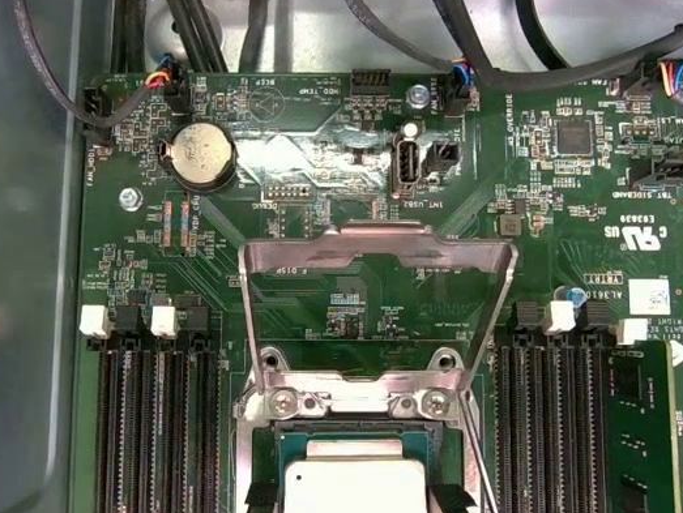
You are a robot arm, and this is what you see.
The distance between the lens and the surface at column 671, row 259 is 0.173 m.
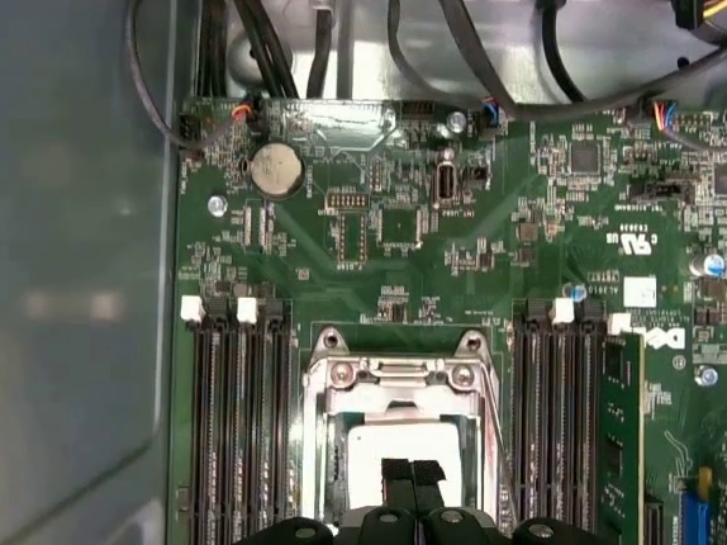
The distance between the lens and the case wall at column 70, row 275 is 0.137 m.
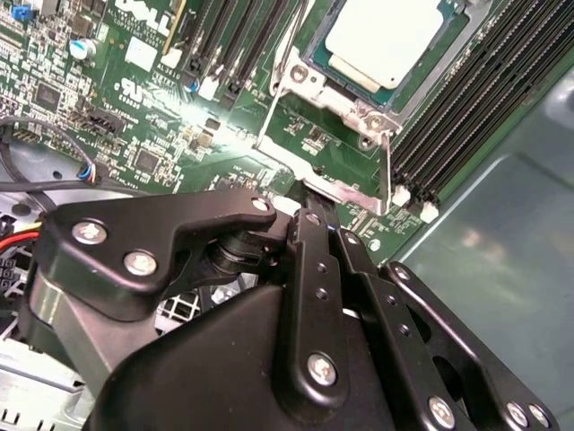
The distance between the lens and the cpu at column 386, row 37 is 0.161 m.
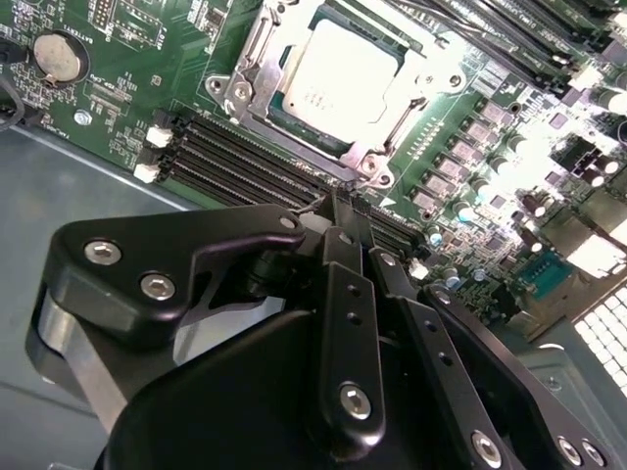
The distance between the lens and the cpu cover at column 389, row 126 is 0.180 m.
